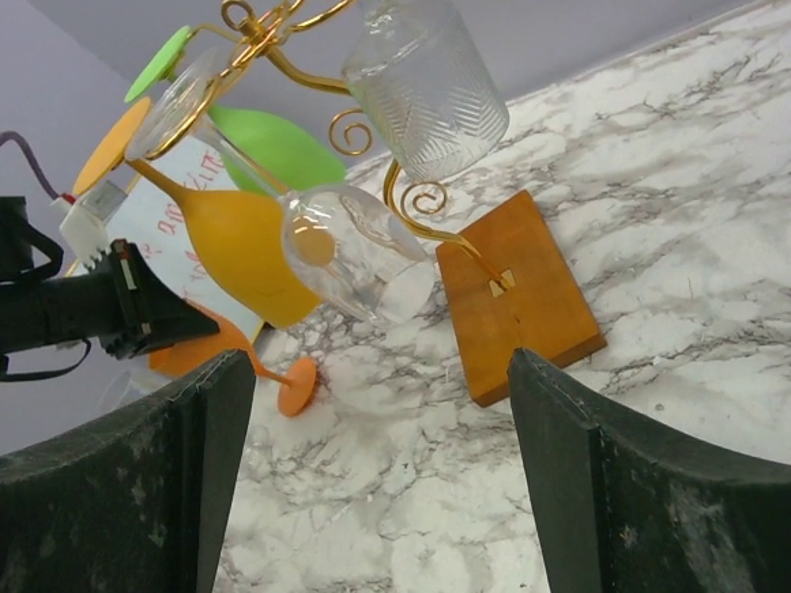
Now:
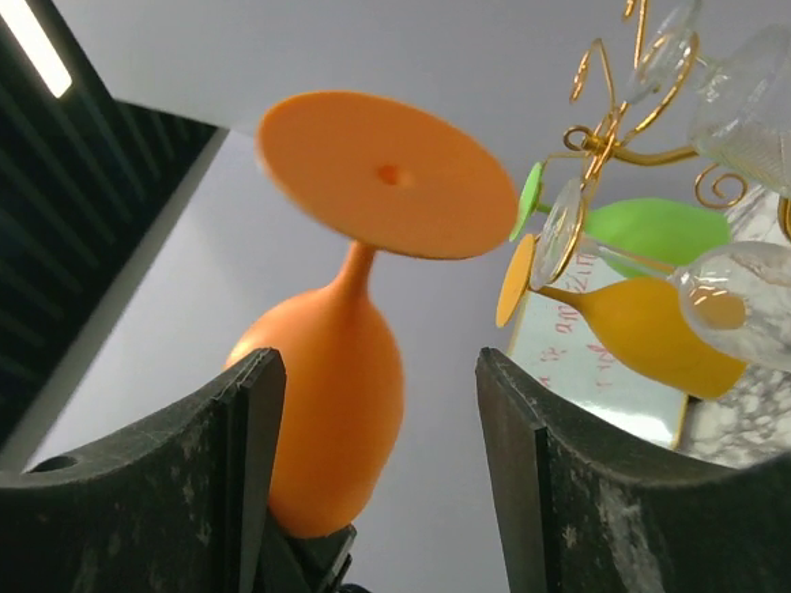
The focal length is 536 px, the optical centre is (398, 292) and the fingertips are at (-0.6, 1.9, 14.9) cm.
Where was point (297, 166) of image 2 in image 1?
out of view
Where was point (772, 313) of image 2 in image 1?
[351, 260]
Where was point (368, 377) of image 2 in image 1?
out of view
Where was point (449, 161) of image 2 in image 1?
out of view
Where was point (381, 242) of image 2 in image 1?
out of view
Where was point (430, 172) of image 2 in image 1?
out of view
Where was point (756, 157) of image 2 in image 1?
[388, 109]
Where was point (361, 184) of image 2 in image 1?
out of view
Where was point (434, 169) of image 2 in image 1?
out of view
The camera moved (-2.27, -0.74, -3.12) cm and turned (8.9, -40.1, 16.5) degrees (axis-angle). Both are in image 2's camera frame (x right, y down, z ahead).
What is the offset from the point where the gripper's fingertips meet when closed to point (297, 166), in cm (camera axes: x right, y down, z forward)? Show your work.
Same point in image 1: out of view, so can't triangulate
Depth ≈ 12.9 cm
Right of the camera = (x - centre x) · depth / focal length = (297 - 398) · 12.9 / 536 = -2.4 cm
Down from the camera = (y - centre y) · depth / focal length = (166 - 292) · 12.9 / 536 = -3.0 cm
From the fingertips = (right, down, depth) - fingertips = (-2.4, -3.0, 12.9) - (-0.6, 1.9, 14.9) = (-1.8, -4.9, -2.0) cm
Between the fingers? no
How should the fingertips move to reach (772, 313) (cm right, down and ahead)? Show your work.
Same point in image 1: (351, 260)
Lens distortion: small, but the parallax is too slight for a reliable depth
Depth ≈ 28.2 cm
Right of the camera ≈ 20.0 cm
Down from the camera ≈ 1.1 cm
From the fingertips = (right, down, depth) - fingertips = (20.0, 1.1, 28.2) - (-0.6, 1.9, 14.9) = (20.6, -0.8, 13.3) cm
Between the fingers? no
